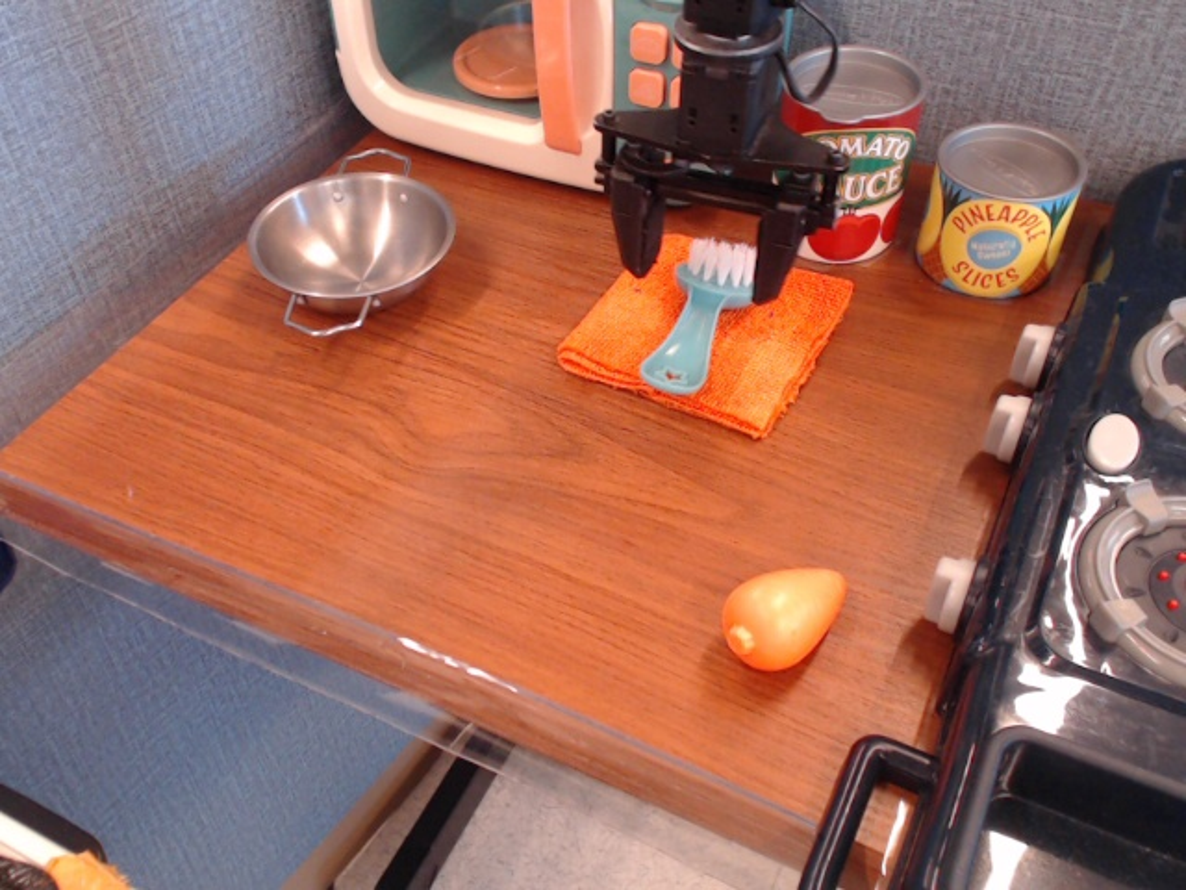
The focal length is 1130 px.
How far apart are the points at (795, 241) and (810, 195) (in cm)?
1.8
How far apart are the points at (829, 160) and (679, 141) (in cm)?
5.8
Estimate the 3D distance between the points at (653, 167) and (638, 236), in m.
0.028
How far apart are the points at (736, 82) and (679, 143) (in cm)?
3.6
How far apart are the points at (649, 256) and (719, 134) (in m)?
0.073
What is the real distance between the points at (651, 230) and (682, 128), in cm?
5.6
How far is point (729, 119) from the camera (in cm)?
42.2
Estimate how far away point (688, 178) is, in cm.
45.4
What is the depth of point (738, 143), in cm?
42.7
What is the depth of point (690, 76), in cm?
41.7
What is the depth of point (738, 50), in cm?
39.7
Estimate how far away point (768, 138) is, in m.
0.442
